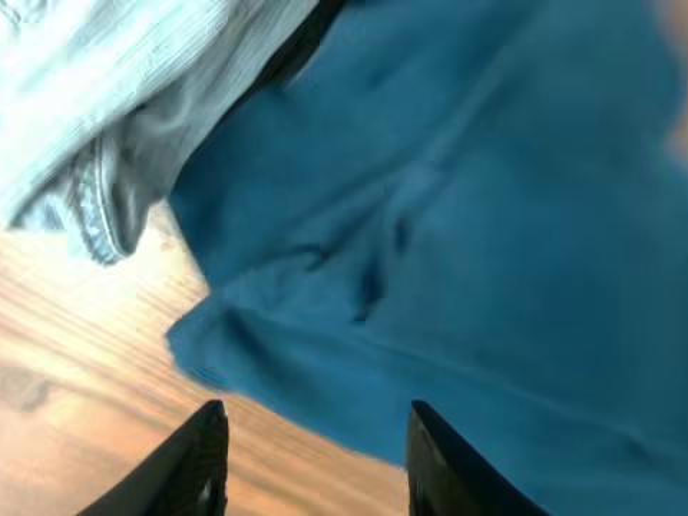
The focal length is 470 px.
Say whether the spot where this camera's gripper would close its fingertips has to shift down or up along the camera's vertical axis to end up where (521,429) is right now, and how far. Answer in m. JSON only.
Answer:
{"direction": "down", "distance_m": 0.063}

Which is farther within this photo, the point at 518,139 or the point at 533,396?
the point at 533,396

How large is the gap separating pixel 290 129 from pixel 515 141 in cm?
10.0

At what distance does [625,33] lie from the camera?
190mm

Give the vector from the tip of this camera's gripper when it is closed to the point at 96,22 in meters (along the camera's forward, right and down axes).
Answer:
(0.025, -0.060, -0.097)

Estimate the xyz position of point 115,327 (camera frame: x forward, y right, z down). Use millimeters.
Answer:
(260, -132, 40)

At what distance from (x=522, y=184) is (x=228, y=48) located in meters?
0.140

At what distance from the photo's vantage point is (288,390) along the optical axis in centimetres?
25.9

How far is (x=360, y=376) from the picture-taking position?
0.257 meters

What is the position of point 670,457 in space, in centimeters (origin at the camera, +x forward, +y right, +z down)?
(26.5, 18.1, 11.1)

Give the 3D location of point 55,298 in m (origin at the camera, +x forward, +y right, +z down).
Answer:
(0.253, -0.163, 0.023)

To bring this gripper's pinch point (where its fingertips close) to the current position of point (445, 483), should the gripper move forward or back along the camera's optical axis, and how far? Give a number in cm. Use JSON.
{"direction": "back", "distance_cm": 2.7}

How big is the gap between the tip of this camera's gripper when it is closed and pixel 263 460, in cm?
23.1

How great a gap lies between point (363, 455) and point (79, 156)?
9.21 inches

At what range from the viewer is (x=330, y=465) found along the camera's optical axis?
0.977 ft

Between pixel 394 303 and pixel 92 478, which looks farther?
pixel 92 478

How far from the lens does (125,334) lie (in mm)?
262

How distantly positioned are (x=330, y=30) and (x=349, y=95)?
2.9 cm

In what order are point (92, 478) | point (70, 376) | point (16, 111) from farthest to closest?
point (92, 478)
point (70, 376)
point (16, 111)

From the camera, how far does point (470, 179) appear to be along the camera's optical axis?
21.5cm

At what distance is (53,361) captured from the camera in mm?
273

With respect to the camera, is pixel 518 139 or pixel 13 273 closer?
pixel 518 139

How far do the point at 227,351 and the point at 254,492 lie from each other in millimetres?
129

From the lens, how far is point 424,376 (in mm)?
255

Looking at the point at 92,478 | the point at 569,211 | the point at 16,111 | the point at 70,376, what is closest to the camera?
the point at 16,111

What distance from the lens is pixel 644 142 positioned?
207 millimetres

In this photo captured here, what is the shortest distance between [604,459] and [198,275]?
0.816ft
